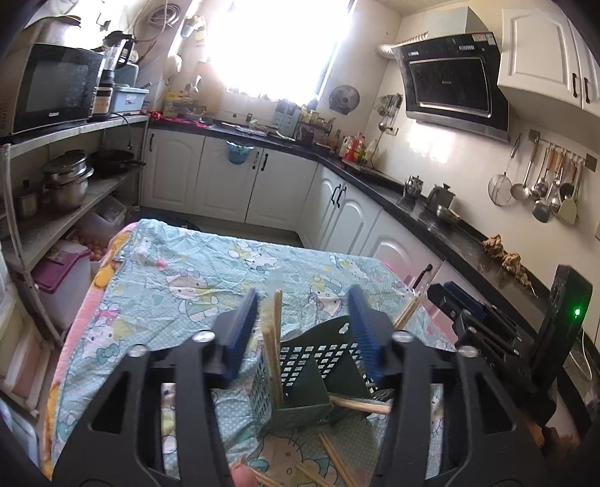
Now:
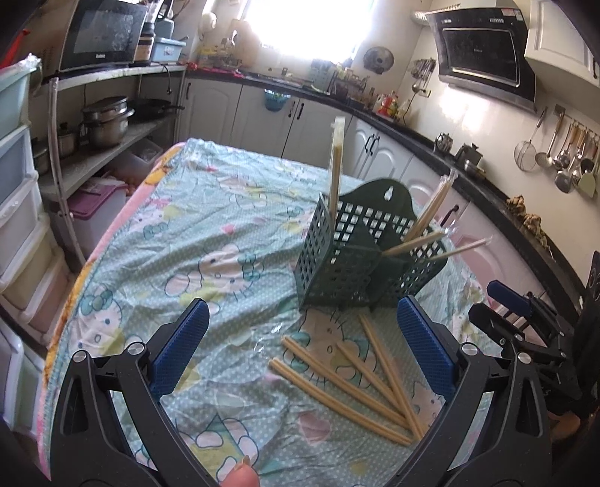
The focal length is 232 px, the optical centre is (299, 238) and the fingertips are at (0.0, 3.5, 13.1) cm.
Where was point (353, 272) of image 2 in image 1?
[304, 415]
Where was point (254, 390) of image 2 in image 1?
out of view
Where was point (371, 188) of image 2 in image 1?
[322, 327]
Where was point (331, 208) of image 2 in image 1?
[272, 367]
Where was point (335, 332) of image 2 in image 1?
[294, 454]
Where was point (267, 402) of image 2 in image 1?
out of view
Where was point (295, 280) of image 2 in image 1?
[251, 406]
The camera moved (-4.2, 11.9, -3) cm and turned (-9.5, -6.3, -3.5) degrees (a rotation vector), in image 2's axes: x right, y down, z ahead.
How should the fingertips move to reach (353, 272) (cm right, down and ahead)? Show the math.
Same point in image 1: (304, 415)
Lens distortion: too large to triangulate
Depth ≈ 25.1 cm
Right of the camera ≈ 6.0 cm
Down from the camera ≈ 3.8 cm
From the fingertips = (right, down, depth) - fingertips = (6.0, 3.8, 25.1) - (0.0, 3.5, 13.1) = (6.0, 0.3, 12.0) cm
If I closed now, would that point be between the fingertips? no
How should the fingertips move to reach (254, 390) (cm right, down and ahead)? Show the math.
Same point in image 1: out of view, so can't triangulate
Depth ≈ 18.3 cm
Right of the camera ≈ -4.3 cm
Down from the camera ≈ 14.5 cm
From the fingertips = (right, down, depth) - fingertips = (-4.3, 14.5, 18.3) - (0.0, 3.5, 13.1) = (-4.3, 11.0, 5.2) cm
If I closed now, would that point be between the fingertips? no
